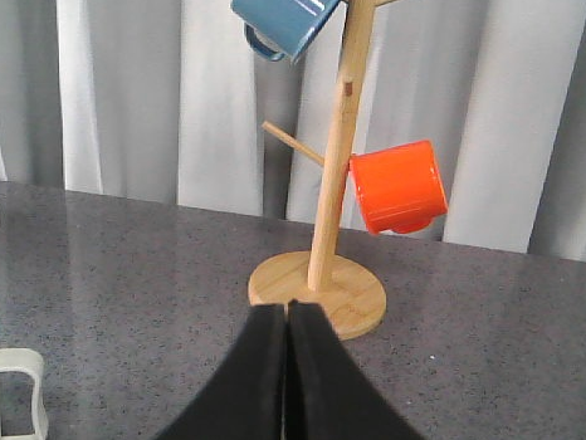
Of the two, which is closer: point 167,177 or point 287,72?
point 287,72

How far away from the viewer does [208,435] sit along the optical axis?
0.238 ft

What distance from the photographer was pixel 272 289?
57.5 centimetres

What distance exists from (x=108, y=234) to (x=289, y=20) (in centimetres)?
32.4

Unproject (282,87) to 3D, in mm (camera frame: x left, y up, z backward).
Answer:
(12, 147, -680)

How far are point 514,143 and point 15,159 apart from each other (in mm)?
566

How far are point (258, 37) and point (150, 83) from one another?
0.208 m

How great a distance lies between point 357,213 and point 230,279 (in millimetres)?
187

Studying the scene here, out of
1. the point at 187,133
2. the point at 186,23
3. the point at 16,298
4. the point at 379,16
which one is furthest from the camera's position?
the point at 187,133

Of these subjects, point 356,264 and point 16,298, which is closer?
point 16,298

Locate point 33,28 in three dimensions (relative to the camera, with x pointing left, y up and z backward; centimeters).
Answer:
(28.7, 21.2, -68.0)

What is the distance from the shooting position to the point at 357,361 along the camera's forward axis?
1.702 ft

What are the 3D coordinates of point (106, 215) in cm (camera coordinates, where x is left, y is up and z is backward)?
(20.8, 0.5, -68.7)

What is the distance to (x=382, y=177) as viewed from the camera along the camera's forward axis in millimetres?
504

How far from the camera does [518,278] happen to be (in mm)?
662

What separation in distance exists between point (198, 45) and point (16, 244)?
27.3 centimetres

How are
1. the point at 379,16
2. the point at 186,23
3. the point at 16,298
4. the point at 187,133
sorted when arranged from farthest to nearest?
1. the point at 187,133
2. the point at 186,23
3. the point at 379,16
4. the point at 16,298

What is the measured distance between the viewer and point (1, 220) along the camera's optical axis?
0.656m

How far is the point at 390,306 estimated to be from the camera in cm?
59.2

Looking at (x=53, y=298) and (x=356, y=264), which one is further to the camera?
(x=356, y=264)

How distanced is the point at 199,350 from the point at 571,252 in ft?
1.465

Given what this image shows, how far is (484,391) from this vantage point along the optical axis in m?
0.505

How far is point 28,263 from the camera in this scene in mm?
592
